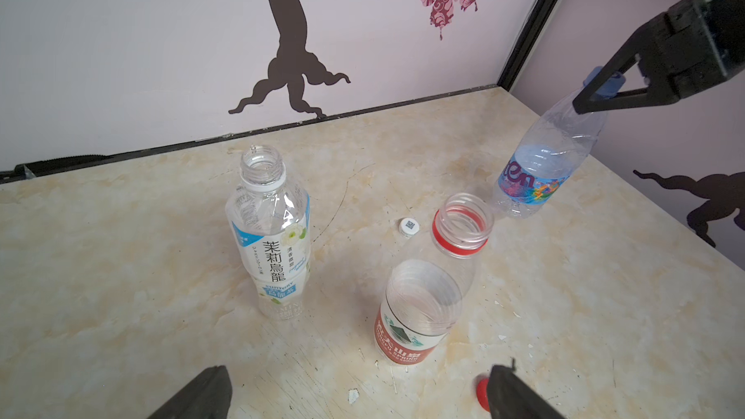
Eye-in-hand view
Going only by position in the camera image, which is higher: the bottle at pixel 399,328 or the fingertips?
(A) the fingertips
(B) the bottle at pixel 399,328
(B)
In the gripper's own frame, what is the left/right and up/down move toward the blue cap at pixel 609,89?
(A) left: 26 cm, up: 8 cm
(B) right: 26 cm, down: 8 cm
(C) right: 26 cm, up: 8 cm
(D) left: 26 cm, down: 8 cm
(C)
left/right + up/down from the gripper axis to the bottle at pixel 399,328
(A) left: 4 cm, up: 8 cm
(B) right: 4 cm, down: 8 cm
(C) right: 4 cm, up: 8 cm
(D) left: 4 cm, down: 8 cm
(B)
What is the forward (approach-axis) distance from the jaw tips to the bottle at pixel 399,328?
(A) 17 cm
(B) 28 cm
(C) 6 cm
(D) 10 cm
(D)
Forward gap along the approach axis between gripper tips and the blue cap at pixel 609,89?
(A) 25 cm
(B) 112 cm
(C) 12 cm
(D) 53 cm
(A)
